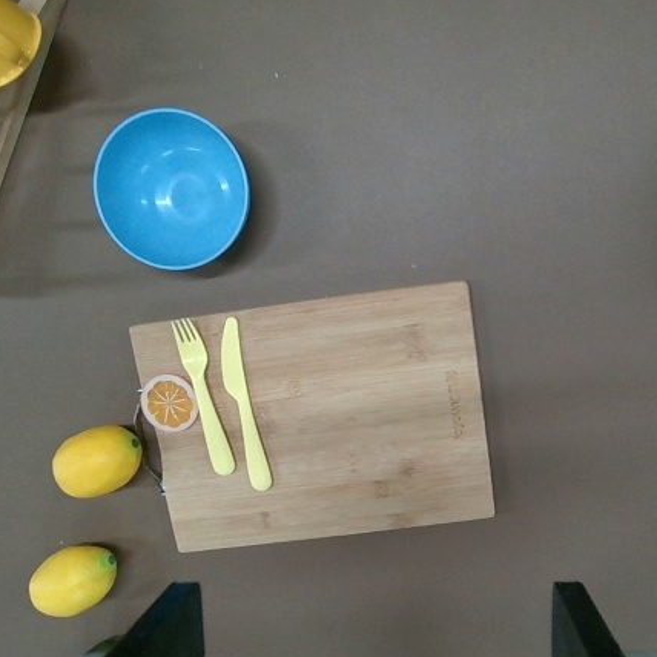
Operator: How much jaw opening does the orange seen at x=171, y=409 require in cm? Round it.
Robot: 5
